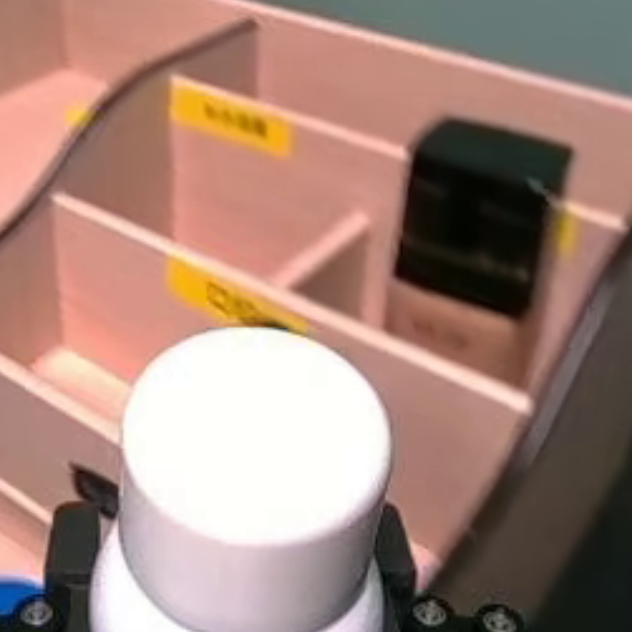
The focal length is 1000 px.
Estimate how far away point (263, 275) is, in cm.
35.1
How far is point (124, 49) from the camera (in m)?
0.427
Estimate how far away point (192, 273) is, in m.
0.283
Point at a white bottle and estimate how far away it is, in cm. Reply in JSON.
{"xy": [232, 585], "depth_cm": 11.6}
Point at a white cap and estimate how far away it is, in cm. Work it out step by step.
Pixel: (255, 434)
Edges: (121, 477), (385, 491)
Apparent size = sqrt((385 - 121)^2 + (491 - 477)^2) = 264 px
Actual size: about 3.2 cm
Distance = focal length * actual size / apparent size = 1000 * 3.2 / 264 = 12.1 cm
